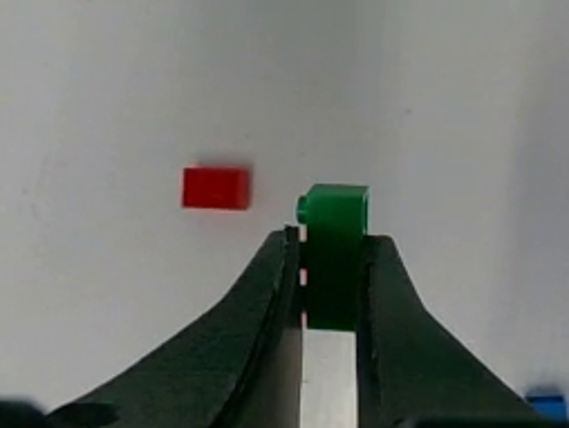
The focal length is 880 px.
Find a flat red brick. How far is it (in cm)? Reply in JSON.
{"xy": [216, 187], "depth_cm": 34.2}
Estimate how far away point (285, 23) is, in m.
0.35
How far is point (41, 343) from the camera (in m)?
0.36
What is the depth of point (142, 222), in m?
0.35
